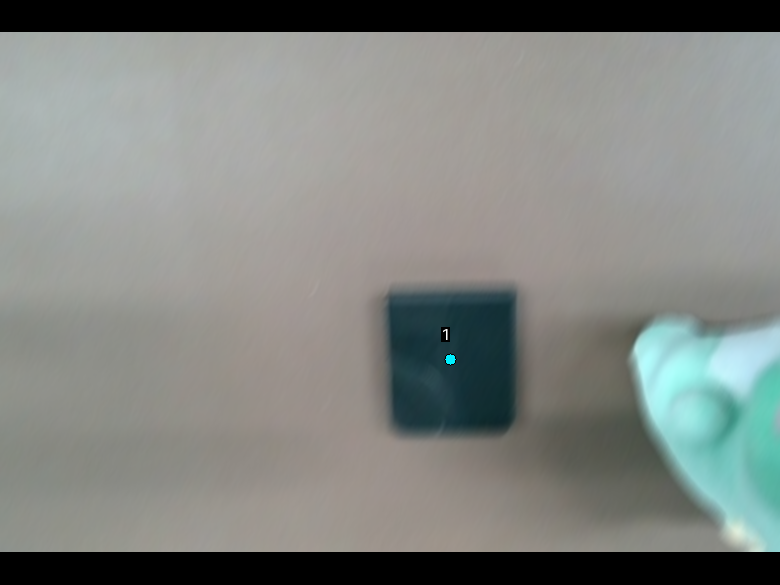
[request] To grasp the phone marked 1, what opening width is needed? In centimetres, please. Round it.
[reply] about 7 cm
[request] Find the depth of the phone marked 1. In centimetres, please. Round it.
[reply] about 36 cm
